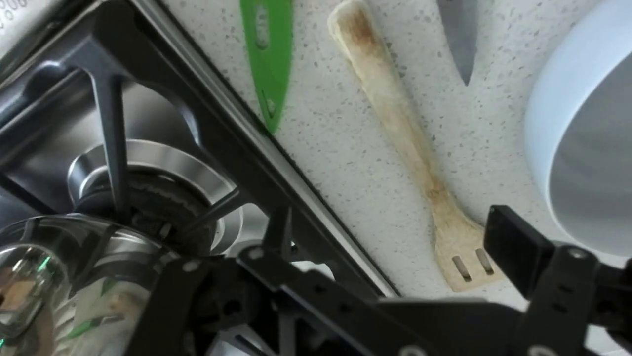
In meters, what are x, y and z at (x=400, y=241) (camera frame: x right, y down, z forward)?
(0.073, 0.055, 0.323)

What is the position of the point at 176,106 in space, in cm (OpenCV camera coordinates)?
(-8.0, -4.1, 20.4)

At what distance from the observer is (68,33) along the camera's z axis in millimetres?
181

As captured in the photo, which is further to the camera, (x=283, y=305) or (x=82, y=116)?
(x=82, y=116)

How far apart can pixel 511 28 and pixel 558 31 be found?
0.027 m

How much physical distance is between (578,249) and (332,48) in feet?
0.526

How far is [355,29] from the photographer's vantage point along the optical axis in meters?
0.198

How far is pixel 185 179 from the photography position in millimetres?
307

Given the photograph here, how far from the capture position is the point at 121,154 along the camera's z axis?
21.8cm

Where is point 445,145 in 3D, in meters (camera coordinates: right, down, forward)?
(0.090, -0.025, 0.257)

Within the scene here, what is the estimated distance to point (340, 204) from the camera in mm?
296

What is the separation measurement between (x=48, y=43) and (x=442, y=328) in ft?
0.771

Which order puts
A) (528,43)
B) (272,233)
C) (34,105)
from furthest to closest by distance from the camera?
(34,105), (528,43), (272,233)

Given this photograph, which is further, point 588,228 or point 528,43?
point 588,228

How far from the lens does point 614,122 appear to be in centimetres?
24.3

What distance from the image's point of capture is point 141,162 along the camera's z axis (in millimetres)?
297

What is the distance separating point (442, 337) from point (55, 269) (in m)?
0.225

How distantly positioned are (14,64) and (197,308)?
21.0cm

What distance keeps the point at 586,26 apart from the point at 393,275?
0.248m

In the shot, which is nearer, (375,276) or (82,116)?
(82,116)

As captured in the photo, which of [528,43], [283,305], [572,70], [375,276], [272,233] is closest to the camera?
[283,305]

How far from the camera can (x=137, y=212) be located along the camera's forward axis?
0.309 metres

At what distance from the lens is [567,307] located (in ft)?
0.278
